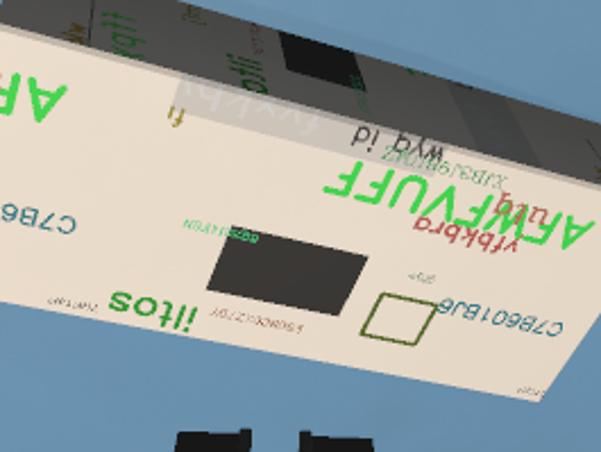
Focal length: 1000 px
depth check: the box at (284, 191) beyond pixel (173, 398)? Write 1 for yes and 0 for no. 0
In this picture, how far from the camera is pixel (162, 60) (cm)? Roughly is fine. About 16 cm.
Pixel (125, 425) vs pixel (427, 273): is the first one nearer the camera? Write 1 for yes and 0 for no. 0
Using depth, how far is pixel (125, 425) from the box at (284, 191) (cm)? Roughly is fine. About 10 cm.
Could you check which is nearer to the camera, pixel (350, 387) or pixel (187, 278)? Pixel (187, 278).
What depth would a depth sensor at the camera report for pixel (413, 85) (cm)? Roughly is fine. About 19 cm.
